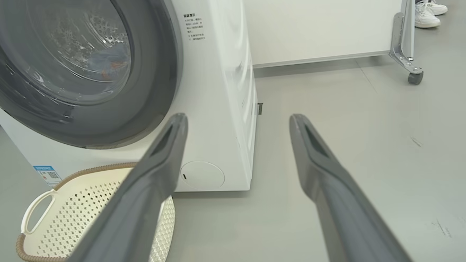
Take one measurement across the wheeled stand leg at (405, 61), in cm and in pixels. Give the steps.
Real size ≈ 25.8 cm
Endpoints: (392, 24), (413, 83)
Size in the image = √((413 − 392)² + (83 − 24)²) = 63 px
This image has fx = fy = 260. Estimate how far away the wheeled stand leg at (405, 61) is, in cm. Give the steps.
Depth = focal length × real size ÷ size in the image = 260 × 25.8 ÷ 63 = 106.5 cm
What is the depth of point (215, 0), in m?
0.440
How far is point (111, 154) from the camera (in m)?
0.638
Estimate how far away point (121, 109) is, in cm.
52.0
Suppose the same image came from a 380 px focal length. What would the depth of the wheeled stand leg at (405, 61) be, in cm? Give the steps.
Depth = focal length × real size ÷ size in the image = 380 × 25.8 ÷ 63 = 155.6 cm
